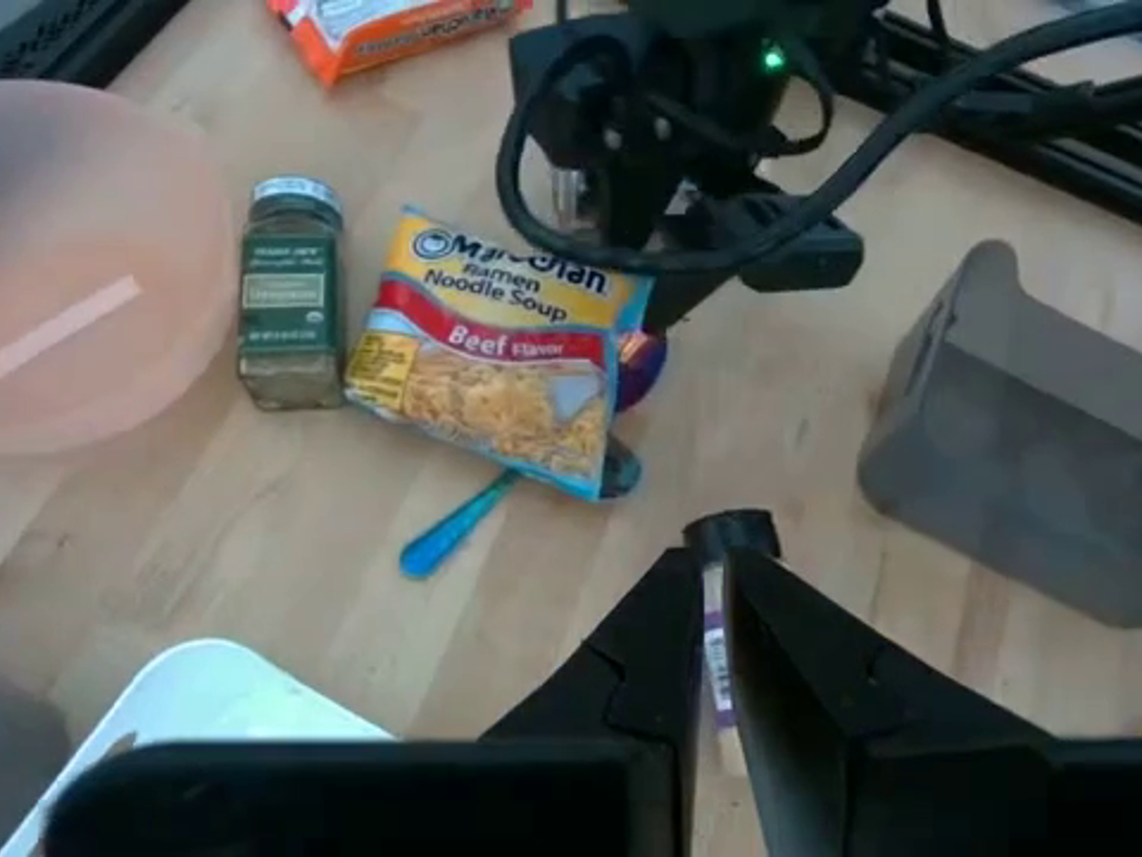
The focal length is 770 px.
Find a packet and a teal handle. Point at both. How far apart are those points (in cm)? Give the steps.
Packet: pixel (481, 365), depth ≈ 34.8 cm
Teal handle: pixel (424, 555), depth ≈ 35.6 cm
Gap across the image ≈ 9.2 cm
Depth gap = 35.6 - 34.8 = 0.8 cm
Straight-line distance = √(gap across the image² + depth gap²) = √(9.2² + 0.8²) = 9.2 cm
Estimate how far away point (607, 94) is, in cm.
26.1
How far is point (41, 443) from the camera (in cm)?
31.3
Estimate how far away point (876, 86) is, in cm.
51.3
